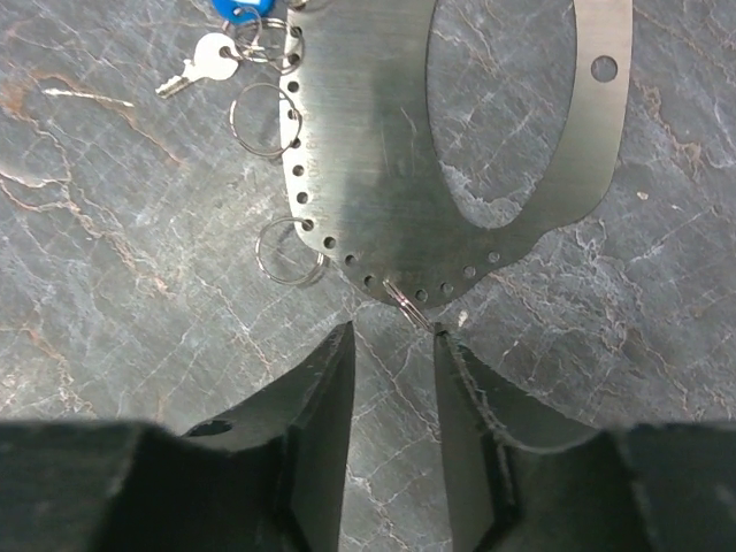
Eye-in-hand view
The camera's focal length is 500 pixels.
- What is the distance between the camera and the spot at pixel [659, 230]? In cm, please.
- Roughly 16.4 cm from the viewpoint.
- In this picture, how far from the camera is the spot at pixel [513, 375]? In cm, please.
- The camera is 17.0 cm from the spot at pixel [513, 375].
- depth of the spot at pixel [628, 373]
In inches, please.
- That's 6.5 in.
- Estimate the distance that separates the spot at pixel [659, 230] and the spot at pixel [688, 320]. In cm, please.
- Straight line: 3.2 cm.
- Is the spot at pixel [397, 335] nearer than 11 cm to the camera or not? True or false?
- False.
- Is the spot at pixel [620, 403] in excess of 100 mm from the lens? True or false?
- True.
